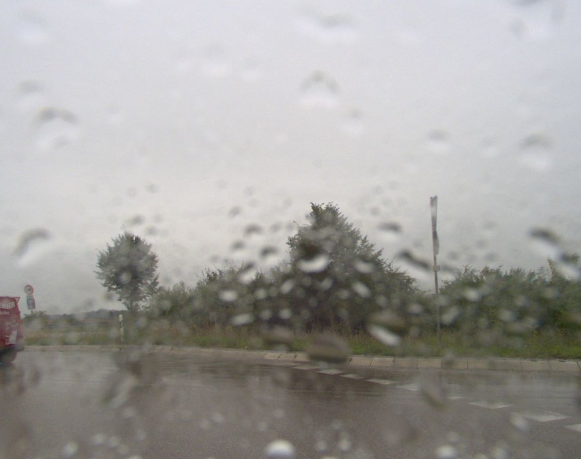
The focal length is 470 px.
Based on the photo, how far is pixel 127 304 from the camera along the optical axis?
26.7 meters

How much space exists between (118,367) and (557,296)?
20822mm

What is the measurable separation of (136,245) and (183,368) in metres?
8.13

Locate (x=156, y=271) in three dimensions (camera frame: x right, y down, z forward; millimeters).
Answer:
(-7894, 2440, 27457)

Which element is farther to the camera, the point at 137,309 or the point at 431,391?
the point at 137,309

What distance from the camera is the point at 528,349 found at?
10433 mm

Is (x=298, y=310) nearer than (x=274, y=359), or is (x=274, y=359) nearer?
(x=274, y=359)

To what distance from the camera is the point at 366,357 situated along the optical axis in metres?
10.6

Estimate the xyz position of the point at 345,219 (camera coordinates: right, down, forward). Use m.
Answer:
(2.32, -0.36, 20.31)

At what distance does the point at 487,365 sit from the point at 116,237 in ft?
72.2

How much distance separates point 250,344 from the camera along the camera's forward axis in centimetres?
1348

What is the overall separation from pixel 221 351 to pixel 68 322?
108 feet

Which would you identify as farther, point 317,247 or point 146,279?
point 146,279

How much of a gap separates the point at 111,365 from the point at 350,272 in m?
10.3

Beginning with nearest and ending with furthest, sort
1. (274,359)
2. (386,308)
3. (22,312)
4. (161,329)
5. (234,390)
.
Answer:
1. (234,390)
2. (274,359)
3. (22,312)
4. (386,308)
5. (161,329)

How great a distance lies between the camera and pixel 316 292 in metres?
19.8

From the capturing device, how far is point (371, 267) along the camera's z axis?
19744 millimetres

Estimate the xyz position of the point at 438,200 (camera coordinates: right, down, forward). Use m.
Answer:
(3.55, -0.66, 11.71)

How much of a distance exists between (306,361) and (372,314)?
8.79 meters

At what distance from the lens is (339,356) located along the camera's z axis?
11.0 m

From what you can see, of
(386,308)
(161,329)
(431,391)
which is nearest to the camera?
(431,391)

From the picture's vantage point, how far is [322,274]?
18832 millimetres

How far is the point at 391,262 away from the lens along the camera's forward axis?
75.9ft
